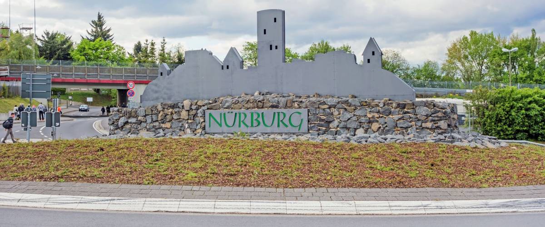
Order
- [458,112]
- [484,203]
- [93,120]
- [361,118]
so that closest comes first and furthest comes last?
[484,203] < [361,118] < [458,112] < [93,120]

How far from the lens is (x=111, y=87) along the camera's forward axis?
4984 cm

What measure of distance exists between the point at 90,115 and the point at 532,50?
59624 mm

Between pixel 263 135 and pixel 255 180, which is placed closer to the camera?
pixel 255 180

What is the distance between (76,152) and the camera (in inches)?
497

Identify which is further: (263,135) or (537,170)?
(263,135)

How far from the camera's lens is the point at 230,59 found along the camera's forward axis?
683 inches

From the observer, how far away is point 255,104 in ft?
53.9

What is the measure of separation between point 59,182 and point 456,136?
11.5 metres

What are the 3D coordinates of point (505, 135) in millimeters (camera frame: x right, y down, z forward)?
(11627, 1078, 22500)

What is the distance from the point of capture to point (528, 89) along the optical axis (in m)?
23.4

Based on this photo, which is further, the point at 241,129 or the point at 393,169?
the point at 241,129

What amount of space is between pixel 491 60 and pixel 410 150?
51800 mm

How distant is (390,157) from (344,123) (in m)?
4.08

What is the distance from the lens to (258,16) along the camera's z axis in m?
16.7

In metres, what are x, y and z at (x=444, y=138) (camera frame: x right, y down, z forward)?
(5.44, 0.80, 14.25)

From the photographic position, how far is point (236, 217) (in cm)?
768

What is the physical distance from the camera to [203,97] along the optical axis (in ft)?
58.4

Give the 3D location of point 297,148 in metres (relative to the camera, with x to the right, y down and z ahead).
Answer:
(0.71, 0.98, 12.77)

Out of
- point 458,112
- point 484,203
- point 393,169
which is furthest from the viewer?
point 458,112

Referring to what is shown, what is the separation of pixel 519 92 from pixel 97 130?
91.5 ft

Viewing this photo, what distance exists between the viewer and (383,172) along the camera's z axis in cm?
1018

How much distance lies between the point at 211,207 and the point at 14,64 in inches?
2024
